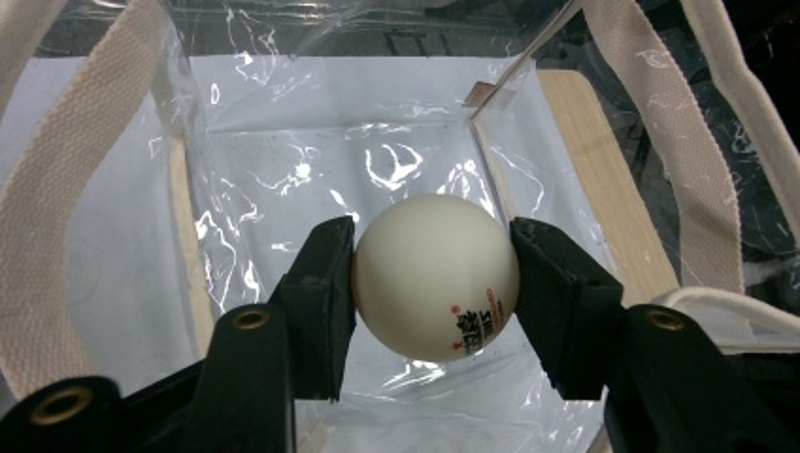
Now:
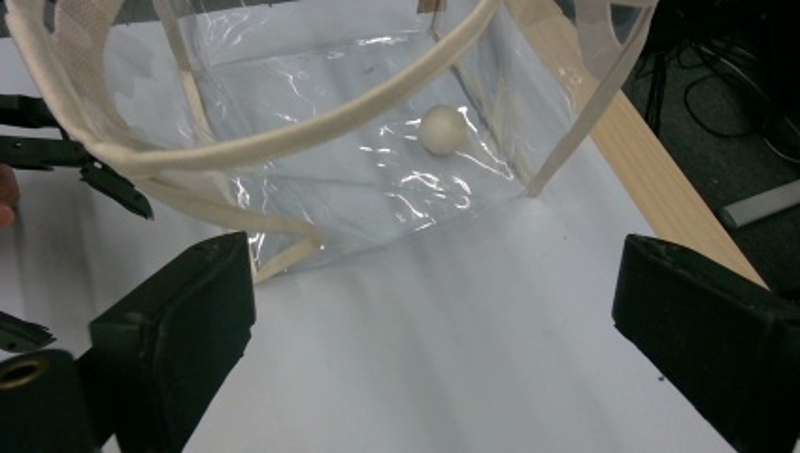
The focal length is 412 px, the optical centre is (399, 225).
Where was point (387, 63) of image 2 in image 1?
[417, 156]
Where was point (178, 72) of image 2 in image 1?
[167, 138]
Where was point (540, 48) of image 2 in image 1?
[578, 155]
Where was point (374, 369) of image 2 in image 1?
out of view
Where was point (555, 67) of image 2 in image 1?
[590, 181]
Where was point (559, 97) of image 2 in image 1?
[591, 221]
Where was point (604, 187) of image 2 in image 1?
hidden
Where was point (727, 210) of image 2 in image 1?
hidden
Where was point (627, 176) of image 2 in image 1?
hidden
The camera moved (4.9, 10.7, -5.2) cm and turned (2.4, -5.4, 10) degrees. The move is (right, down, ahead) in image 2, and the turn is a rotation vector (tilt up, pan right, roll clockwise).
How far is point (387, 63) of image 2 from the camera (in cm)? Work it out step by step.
Same point in image 1: (417, 156)
Lens distortion: small
Corrected for the turn = (417, 156) rotated by (-2.4, 5.4, -10) degrees = (445, 168)
Shift in y = 168 - 63 = 105 px
Pixels from centre = 168 - 225 = -57 px
Depth = (focal length * move down - pixels from centre * move ahead) / shift = (412 * 10.7 - (-57) * (-5.2)) / 105 = (4408.4 - 296.4) / 105 = 4112 / 105 = 39.2 cm
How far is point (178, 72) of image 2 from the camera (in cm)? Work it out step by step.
Same point in image 1: (167, 138)
Lens distortion: small
Corrected for the turn = (167, 138) rotated by (-2.4, 5.4, -10) degrees = (207, 195)
Shift in y = 195 - 72 = 123 px
Pixels from centre = 195 - 225 = -30 px
Depth = (focal length * move down - pixels from centre * move ahead) / shift = (412 * 10.7 - (-30) * (-5.2)) / 123 = (4408.4 - 156) / 123 = 4252.4 / 123 = 34.6 cm
